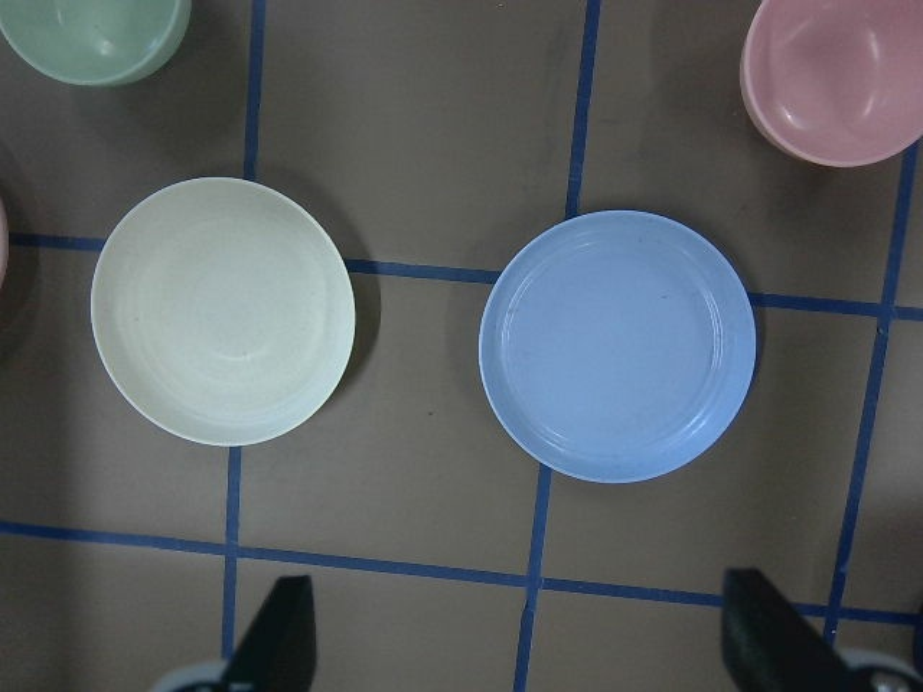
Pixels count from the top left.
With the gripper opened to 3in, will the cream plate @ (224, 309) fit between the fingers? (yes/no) No.
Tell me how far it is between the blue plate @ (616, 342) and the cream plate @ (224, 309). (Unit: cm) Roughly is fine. ~30cm.
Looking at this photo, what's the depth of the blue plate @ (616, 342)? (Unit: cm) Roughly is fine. ~51cm.
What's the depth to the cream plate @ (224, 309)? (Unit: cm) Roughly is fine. ~51cm.
